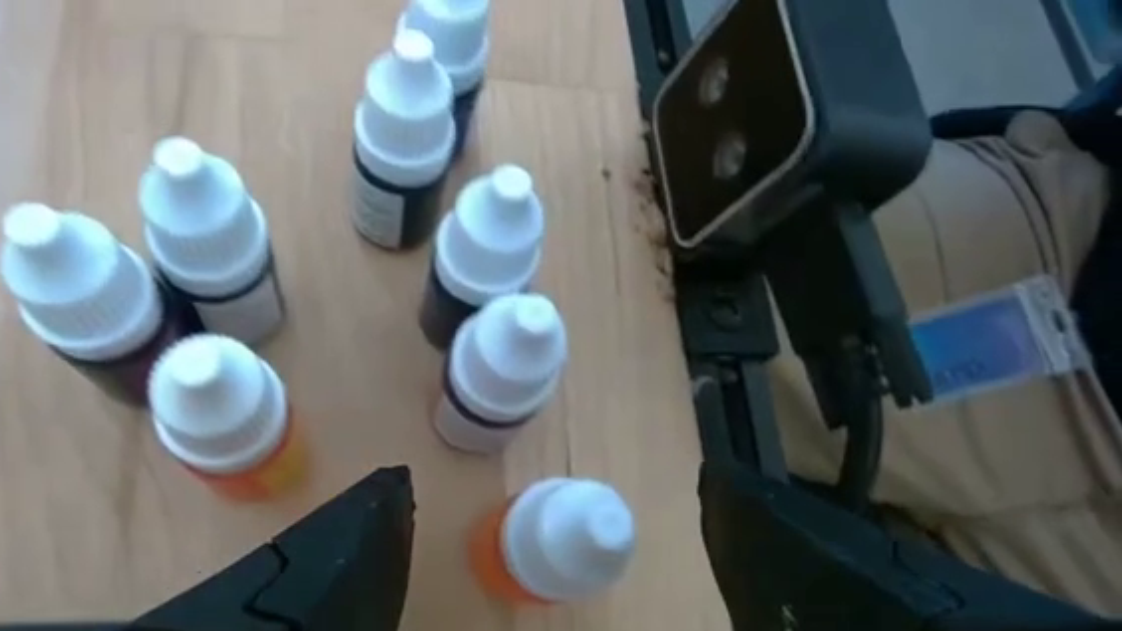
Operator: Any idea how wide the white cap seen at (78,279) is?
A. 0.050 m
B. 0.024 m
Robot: B
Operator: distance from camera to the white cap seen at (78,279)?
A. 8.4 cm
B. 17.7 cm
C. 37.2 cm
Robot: A
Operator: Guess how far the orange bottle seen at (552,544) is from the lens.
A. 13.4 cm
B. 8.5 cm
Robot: B
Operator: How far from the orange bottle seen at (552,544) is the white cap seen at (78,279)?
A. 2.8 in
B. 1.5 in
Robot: A
